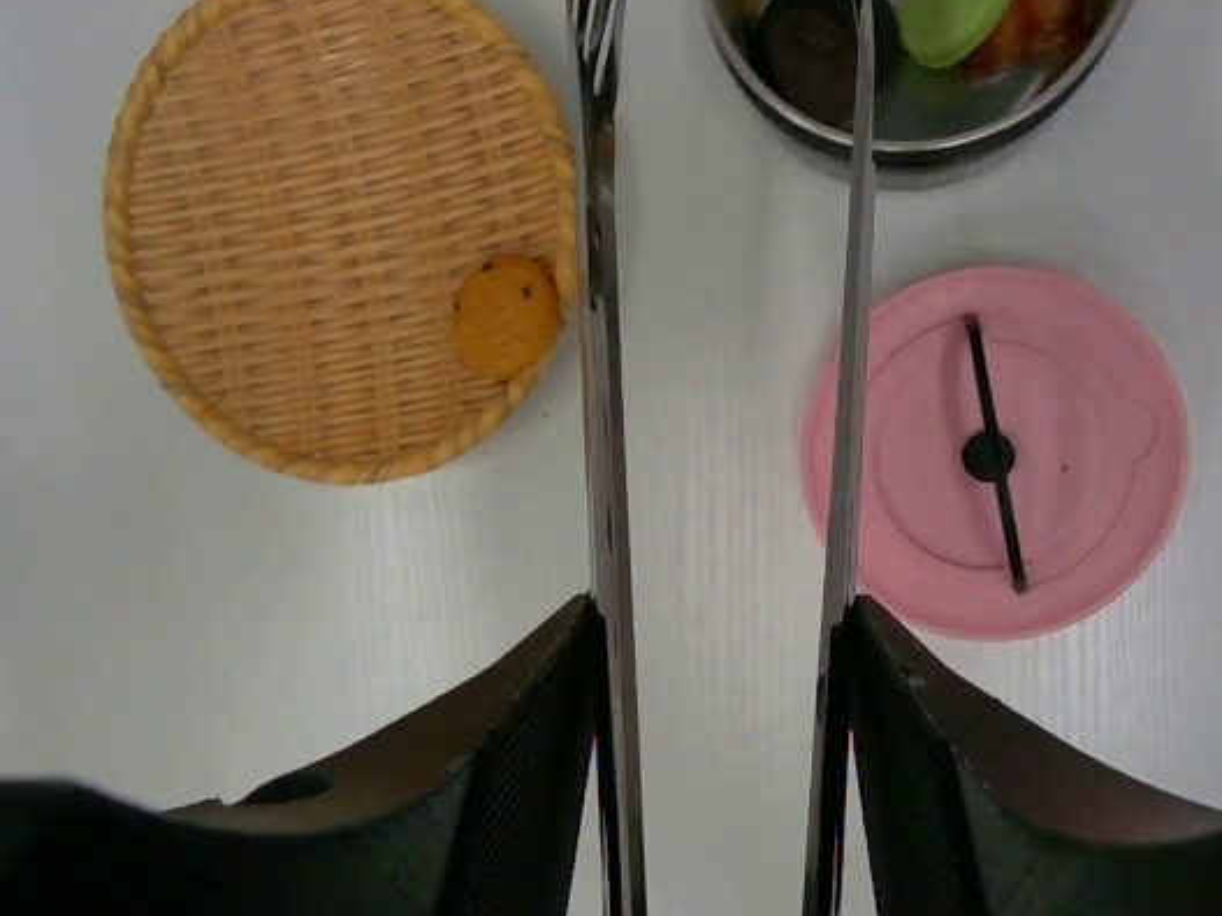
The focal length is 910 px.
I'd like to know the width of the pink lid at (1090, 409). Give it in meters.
0.100 m
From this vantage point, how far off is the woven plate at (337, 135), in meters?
0.317 m
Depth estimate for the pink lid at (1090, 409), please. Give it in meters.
0.289 m
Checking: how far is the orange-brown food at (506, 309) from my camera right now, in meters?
0.299 m
